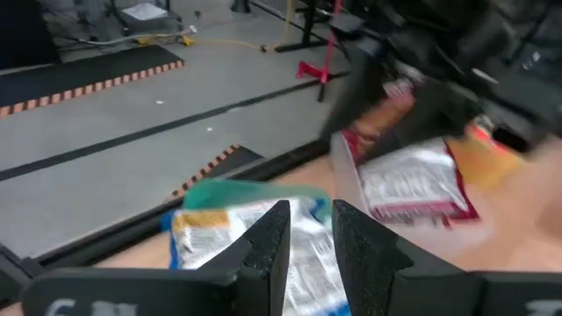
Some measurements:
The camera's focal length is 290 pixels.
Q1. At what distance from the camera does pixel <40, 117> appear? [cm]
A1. About 155.7 centimeters.

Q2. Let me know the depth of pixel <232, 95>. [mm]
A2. About 2001 millimeters.

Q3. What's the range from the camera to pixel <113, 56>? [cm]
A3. About 214.9 centimeters.

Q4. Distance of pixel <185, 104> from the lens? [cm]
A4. About 183.1 centimeters.

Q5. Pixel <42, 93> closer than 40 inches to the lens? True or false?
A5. False.

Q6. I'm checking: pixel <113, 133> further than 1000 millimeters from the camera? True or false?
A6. True.

